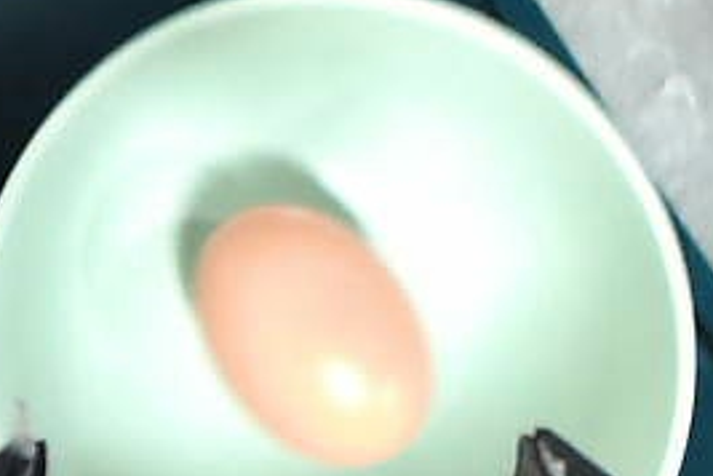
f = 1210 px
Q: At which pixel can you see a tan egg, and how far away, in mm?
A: (313, 332), 266 mm
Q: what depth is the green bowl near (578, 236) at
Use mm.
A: 259 mm
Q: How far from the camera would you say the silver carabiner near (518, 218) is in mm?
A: This photo doesn't show any silver carabiner.
